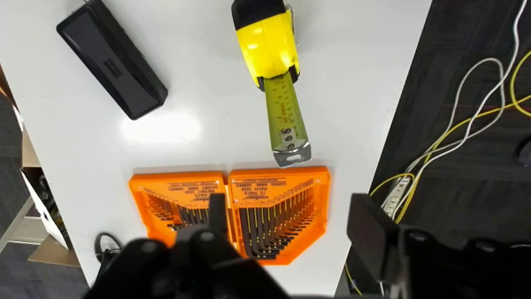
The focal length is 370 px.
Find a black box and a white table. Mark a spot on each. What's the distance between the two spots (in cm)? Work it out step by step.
Black box: at (112, 58), depth ≈ 37.1 cm
White table: at (347, 102), depth ≈ 41.5 cm
Gap across the image ≈ 25.5 cm
Depth gap = 41.5 - 37.1 = 4.4 cm
Straight-line distance = √(gap across the image² + depth gap²) = √(25.5² + 4.4²) = 25.9 cm
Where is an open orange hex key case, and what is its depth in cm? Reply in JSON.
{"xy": [304, 240], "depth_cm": 53.9}
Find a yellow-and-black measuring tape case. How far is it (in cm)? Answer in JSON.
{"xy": [267, 42], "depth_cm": 30.3}
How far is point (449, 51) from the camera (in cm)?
134.8
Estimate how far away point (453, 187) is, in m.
1.73
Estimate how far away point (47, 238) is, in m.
1.38
